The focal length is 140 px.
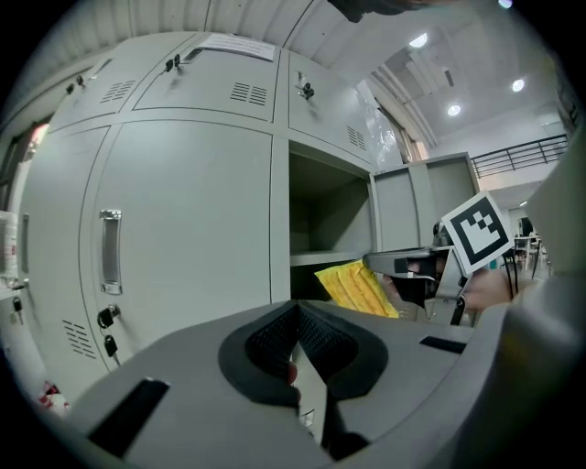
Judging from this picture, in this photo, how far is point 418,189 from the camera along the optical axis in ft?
0.794

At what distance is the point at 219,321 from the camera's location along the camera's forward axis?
6.9 centimetres

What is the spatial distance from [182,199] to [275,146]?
159 mm

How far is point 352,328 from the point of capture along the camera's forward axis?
0.063 metres

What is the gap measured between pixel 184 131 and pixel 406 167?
0.443m

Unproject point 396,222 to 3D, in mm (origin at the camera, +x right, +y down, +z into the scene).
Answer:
(247, -29, 291)

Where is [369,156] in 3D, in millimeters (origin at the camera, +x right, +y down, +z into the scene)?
(212, -221, 333)

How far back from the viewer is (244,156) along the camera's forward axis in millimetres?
178

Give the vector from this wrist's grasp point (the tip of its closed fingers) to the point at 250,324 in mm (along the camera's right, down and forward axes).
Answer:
(-33, -2, -41)

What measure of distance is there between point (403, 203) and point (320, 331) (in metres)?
0.343

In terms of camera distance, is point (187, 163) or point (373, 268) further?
point (373, 268)

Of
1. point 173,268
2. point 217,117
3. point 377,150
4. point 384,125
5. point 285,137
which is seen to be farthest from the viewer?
point 384,125

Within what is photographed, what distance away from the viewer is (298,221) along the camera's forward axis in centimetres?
67.0

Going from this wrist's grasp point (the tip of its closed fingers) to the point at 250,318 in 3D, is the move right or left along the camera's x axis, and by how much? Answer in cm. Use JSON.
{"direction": "left", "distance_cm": 3.5}

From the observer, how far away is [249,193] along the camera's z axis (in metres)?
0.180

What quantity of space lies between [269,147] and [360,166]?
0.754ft

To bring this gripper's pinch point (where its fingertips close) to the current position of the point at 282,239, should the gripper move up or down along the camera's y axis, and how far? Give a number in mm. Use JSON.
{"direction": "up", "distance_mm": 46}

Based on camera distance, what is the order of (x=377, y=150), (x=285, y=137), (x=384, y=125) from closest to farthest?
(x=285, y=137) < (x=377, y=150) < (x=384, y=125)

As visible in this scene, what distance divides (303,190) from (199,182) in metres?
0.412

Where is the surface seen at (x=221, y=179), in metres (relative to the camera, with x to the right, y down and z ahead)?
(-0.097, -0.073, 0.163)

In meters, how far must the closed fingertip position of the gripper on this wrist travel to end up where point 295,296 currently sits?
0.567

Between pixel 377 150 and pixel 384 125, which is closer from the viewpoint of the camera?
pixel 377 150

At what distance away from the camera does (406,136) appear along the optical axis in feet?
11.584

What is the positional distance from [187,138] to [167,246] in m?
0.149

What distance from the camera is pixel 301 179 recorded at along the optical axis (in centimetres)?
42.3

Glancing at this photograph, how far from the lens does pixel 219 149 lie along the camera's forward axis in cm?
16.2

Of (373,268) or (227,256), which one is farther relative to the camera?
(373,268)
